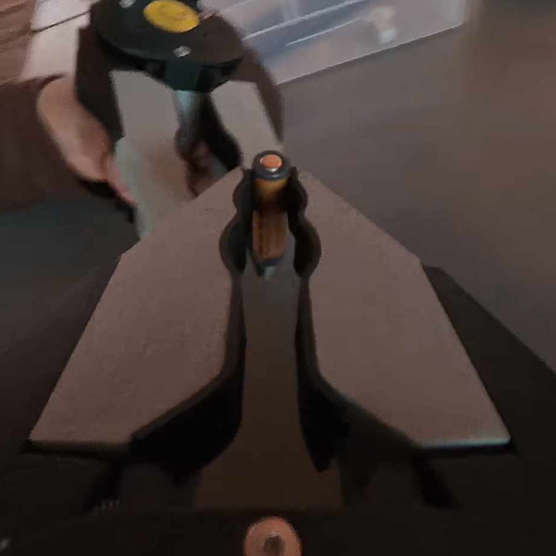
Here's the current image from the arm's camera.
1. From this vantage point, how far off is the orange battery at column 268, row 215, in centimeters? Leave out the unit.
13.6
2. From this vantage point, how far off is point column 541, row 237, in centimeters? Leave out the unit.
25.3
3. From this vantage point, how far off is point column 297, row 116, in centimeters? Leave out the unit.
35.8
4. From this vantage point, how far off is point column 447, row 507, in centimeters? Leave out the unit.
6.3
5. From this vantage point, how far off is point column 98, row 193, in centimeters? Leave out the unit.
35.9
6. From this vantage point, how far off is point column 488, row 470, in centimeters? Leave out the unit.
6.5
